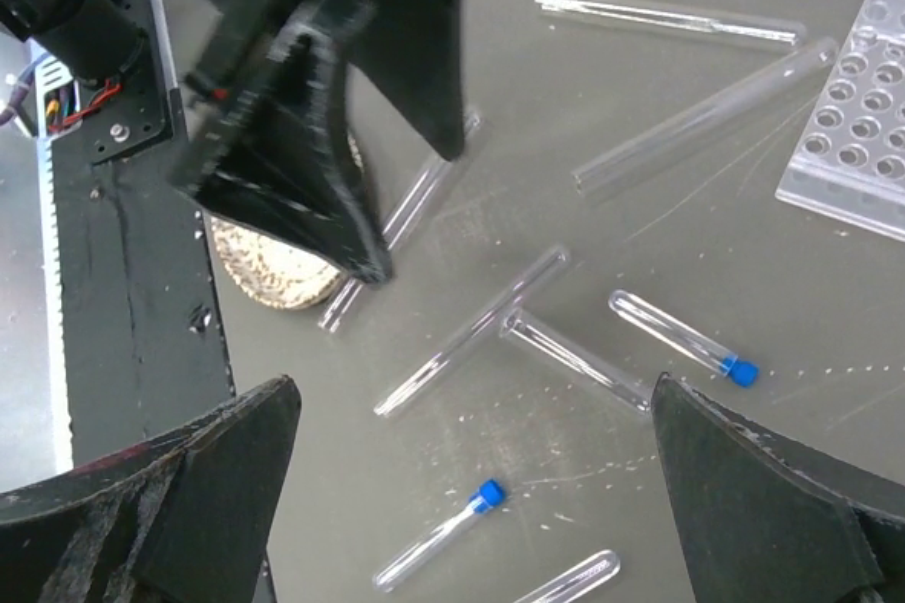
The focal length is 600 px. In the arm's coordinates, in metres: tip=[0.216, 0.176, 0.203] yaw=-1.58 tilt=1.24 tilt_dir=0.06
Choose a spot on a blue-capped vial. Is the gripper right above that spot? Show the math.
Blue-capped vial: at (492, 493)
Spot straight below the gripper: (542, 473)
Error right in the image ≈ -0.026 m
Error up in the image ≈ -0.010 m
Image right, in the arm's axes = (cos(yaw), sin(yaw)) = (cos(-1.58), sin(-1.58)) = (-0.009, -1.000)
Image up, in the arm's axes = (-sin(yaw), cos(yaw)) = (1.000, -0.009)
Move = error right * image right + error up * image up = -0.026 * (-0.009, -1.000) + (-0.010) * (1.000, -0.009) = (-0.010, 0.026) m
Target = tip + move = (0.216, 0.176) + (-0.010, 0.026) = (0.206, 0.202) m
Length of the move = sqrt((-0.010)^2 + 0.026^2) = 0.028 m
Lined up (within 0.02 m)? 0.028 >= 0.02, so no
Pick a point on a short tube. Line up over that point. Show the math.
Short tube: at (548, 267)
Spot straight below the gripper: (542, 473)
Error right in the image ≈ 0.008 m
Error up in the image ≈ 0.122 m
Image right, in the arm's axes = (cos(yaw), sin(yaw)) = (cos(-1.58), sin(-1.58)) = (-0.009, -1.000)
Image up, in the arm's axes = (-sin(yaw), cos(yaw)) = (1.000, -0.009)
Move = error right * image right + error up * image up = 0.008 * (-0.009, -1.000) + 0.122 * (1.000, -0.009) = (0.122, -0.009) m
Target = tip + move = (0.216, 0.176) + (0.122, -0.009) = (0.338, 0.167) m
Length of the move = sqrt(0.122^2 + (-0.009)^2) = 0.122 m
Lined up before the move (within 0.02 m)? 0.122 >= 0.02, so no
